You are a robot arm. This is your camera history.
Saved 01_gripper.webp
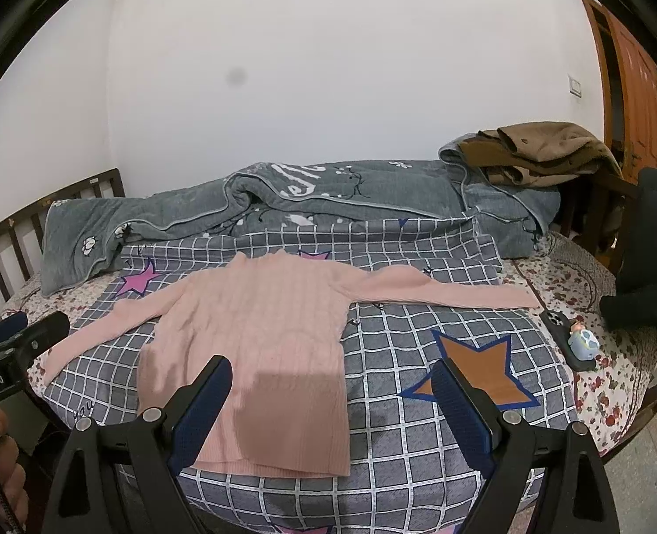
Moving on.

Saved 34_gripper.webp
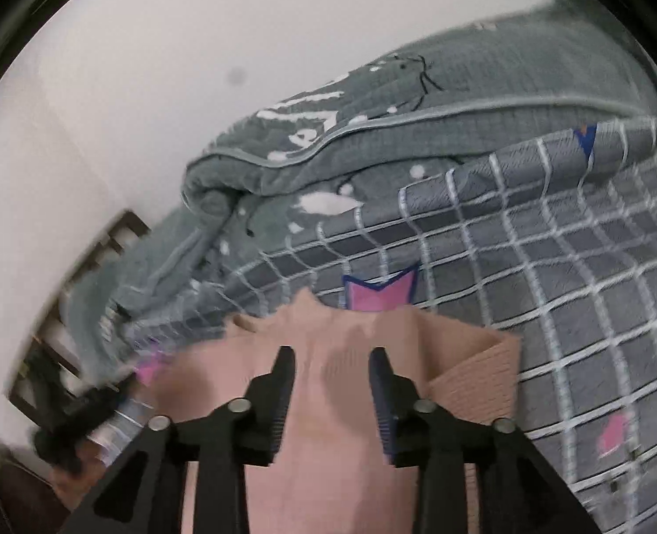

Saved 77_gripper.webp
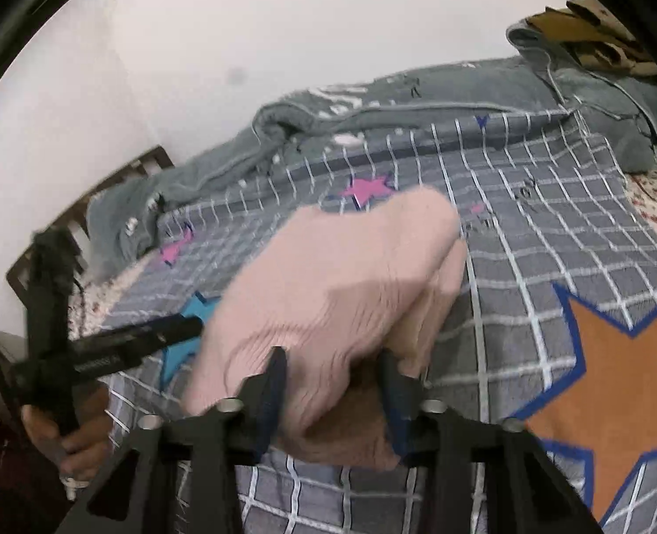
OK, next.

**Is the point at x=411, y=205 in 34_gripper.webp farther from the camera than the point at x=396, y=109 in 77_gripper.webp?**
Nope

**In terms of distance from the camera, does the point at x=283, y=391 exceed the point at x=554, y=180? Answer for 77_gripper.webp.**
Nope

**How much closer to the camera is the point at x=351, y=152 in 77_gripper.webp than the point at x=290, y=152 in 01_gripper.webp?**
51.1 cm

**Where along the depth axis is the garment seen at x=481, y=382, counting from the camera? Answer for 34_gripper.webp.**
11.9 cm

